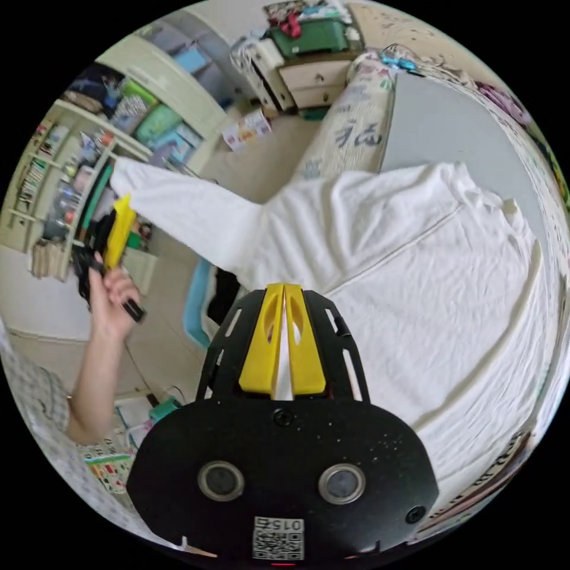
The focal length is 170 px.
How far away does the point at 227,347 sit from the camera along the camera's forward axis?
0.072 metres

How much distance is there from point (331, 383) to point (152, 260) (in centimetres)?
183.6

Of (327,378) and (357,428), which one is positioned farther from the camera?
(327,378)

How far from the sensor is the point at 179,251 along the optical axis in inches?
47.24

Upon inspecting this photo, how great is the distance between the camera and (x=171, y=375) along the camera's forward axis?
1.110m

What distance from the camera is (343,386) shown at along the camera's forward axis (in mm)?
57

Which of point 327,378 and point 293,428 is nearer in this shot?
point 293,428

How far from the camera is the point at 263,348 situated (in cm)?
7.3

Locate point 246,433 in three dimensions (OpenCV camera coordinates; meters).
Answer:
(-0.012, 0.044, 0.039)

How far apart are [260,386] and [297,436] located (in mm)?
25

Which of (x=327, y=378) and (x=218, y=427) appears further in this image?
(x=327, y=378)

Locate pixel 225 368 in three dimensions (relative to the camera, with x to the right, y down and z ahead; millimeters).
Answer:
(-26, 34, 64)

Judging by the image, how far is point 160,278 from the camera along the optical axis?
1.293m

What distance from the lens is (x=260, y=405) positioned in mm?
47

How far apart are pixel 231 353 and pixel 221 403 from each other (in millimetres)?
25

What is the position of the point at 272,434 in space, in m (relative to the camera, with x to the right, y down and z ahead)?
(-0.004, 0.044, 0.039)

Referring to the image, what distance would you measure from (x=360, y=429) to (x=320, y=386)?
2.3 centimetres

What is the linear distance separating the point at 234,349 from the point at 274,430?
40 millimetres

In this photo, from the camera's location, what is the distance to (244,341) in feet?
0.247

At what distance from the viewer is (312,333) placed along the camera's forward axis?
0.080 metres
